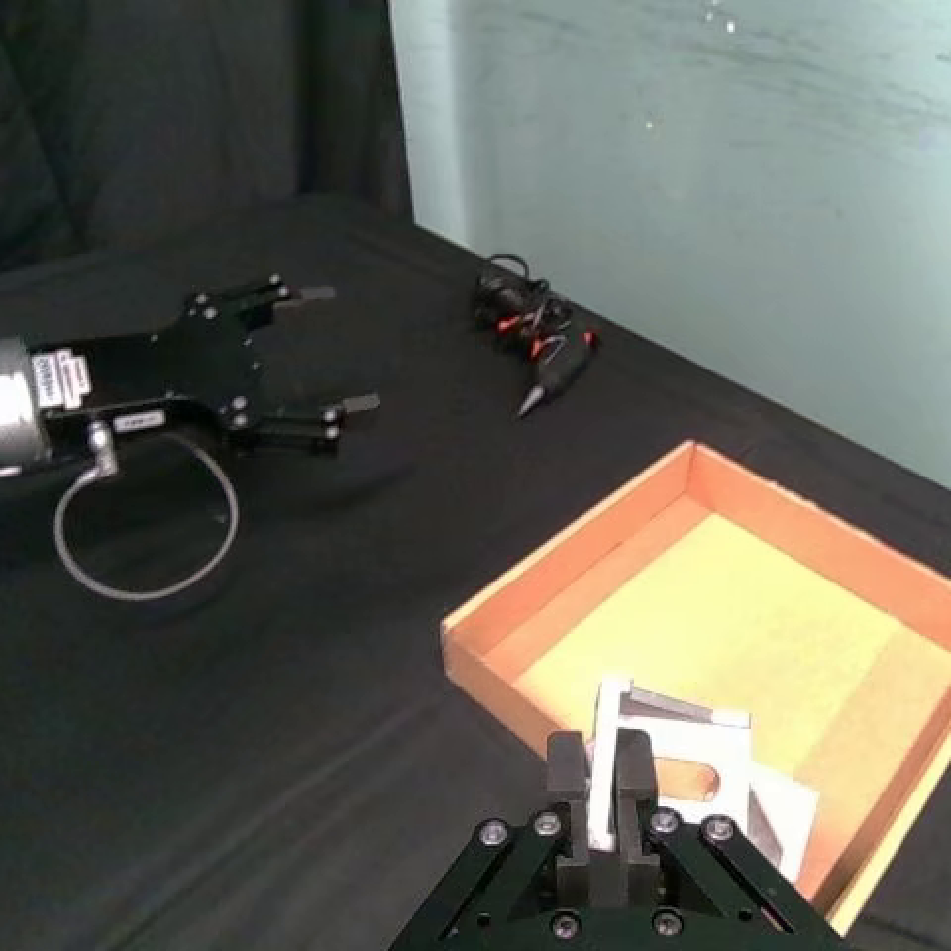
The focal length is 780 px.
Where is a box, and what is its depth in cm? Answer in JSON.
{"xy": [708, 585], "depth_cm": 43.4}
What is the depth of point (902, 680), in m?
0.39
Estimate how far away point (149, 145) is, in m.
0.76
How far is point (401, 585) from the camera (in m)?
0.43
